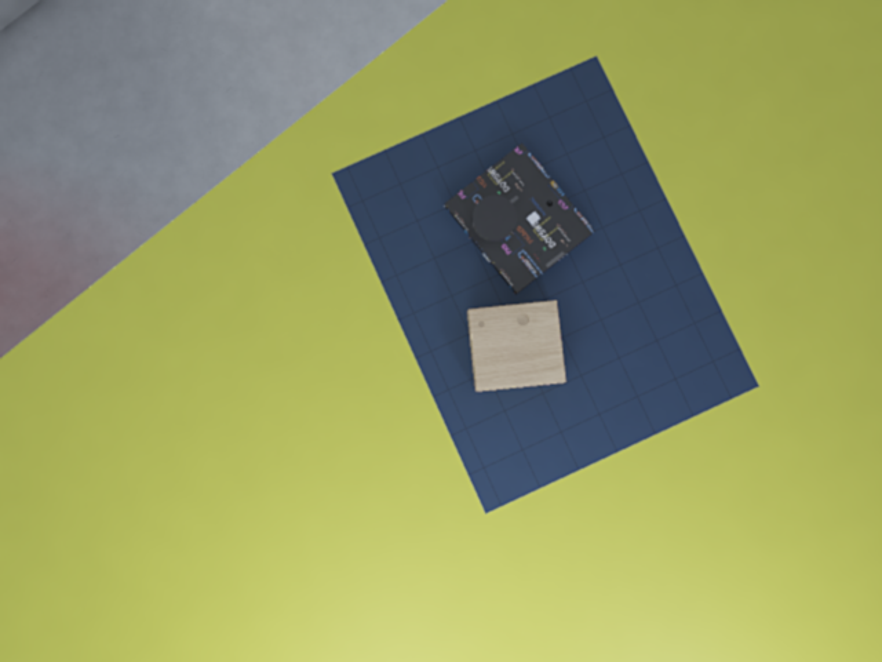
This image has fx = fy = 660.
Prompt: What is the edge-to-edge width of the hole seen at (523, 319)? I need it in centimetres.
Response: 1.4cm

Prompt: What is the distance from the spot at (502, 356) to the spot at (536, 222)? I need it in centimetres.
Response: 15.8cm

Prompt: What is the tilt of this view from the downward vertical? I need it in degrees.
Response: 5 degrees

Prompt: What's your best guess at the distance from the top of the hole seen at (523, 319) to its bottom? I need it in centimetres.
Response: 0.4cm

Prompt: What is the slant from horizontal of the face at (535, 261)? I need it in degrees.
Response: 0 degrees

